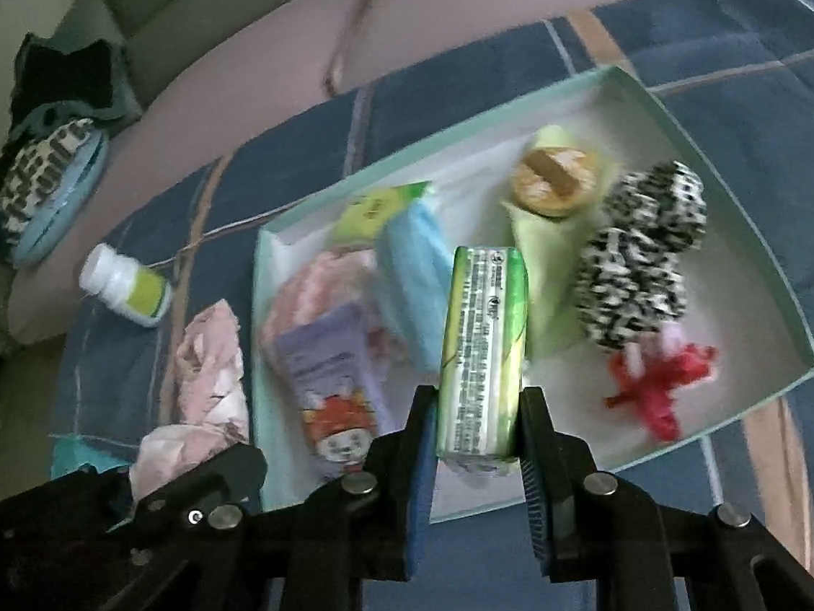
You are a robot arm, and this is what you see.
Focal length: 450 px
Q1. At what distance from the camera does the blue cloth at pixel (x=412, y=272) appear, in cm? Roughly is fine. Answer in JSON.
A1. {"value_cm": 19}

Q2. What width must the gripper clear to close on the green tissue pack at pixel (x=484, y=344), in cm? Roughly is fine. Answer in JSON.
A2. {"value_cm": 2}

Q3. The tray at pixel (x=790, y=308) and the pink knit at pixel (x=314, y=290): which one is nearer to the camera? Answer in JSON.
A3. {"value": "tray"}

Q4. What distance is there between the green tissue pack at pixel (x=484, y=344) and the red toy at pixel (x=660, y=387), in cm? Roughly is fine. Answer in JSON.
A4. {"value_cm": 9}

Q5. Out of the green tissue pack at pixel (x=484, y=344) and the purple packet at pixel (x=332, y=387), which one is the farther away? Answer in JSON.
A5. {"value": "purple packet"}

